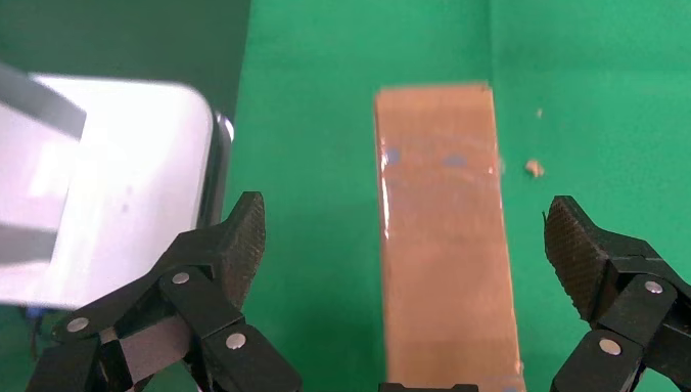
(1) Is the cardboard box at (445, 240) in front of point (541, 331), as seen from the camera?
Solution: yes
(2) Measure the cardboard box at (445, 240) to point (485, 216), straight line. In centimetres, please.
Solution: 1.9 centimetres
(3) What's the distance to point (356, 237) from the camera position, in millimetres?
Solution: 427 millimetres
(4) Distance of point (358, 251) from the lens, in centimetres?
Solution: 42.4 centimetres
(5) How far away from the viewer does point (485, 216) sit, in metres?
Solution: 0.175 metres
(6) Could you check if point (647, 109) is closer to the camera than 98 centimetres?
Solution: yes
